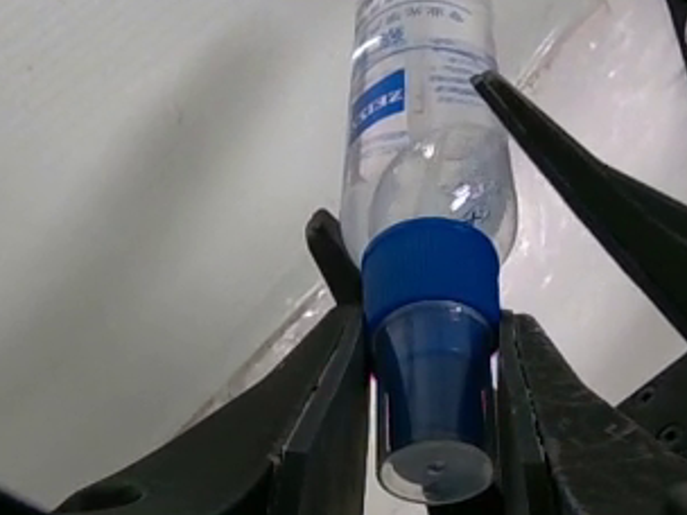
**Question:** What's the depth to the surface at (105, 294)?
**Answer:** 30.7 centimeters.

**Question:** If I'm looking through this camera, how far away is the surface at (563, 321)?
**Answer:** 46.1 centimeters.

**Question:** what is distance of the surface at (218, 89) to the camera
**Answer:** 30.3 centimeters.

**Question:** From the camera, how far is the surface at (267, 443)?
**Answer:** 9.0 centimeters.

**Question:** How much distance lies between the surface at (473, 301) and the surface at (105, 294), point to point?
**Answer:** 19.9 centimeters.

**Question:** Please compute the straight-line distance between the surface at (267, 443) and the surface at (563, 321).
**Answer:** 39.2 centimeters.

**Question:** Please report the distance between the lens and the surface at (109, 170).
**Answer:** 29.2 centimeters.

